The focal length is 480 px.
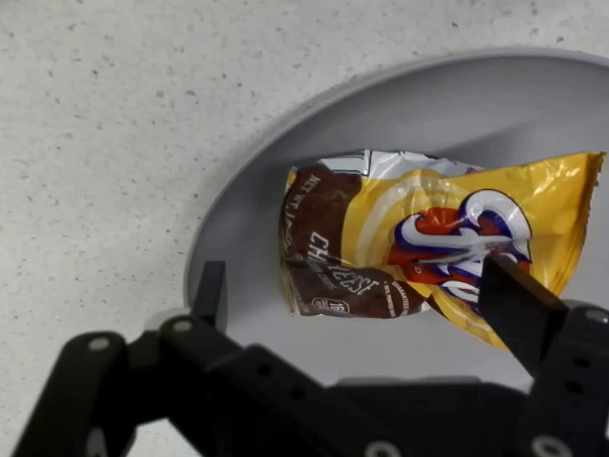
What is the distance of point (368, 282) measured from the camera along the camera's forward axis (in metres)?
0.22

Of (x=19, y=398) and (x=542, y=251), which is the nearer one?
(x=542, y=251)

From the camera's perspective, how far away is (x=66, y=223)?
22.4 centimetres

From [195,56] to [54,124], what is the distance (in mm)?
67

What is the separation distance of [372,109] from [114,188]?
12.0cm

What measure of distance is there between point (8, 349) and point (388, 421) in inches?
11.00

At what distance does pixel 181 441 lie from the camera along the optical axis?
36.1 centimetres

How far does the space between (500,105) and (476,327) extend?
0.306 ft

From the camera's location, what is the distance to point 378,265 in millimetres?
198

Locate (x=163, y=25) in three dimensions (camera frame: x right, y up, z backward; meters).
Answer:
(-0.052, 0.074, -0.170)

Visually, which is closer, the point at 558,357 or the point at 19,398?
the point at 558,357

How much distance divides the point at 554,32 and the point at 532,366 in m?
0.12

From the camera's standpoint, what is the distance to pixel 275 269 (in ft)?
0.82

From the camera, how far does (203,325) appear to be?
115 millimetres

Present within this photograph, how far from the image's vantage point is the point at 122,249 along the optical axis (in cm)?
23.8

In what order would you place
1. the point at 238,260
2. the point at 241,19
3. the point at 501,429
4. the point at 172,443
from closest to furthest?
the point at 501,429 → the point at 241,19 → the point at 238,260 → the point at 172,443

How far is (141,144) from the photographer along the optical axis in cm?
20.0

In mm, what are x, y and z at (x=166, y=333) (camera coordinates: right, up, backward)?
(-33, -25, -110)

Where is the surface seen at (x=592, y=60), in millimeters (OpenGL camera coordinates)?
(110, 65, -193)

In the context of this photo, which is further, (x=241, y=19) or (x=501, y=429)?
(x=241, y=19)

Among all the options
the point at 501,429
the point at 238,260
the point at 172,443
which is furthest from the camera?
the point at 172,443

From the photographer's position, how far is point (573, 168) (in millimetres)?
175

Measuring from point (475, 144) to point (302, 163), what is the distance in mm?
75
